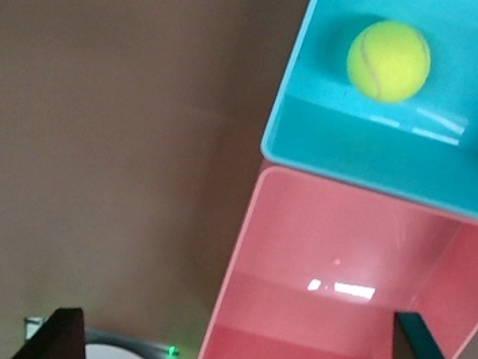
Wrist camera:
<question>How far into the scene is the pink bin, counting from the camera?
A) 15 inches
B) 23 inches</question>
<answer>B</answer>
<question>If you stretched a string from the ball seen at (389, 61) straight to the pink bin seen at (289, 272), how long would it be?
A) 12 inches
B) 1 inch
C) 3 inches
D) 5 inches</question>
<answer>A</answer>
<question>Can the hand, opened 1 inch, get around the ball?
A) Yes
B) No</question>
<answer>B</answer>
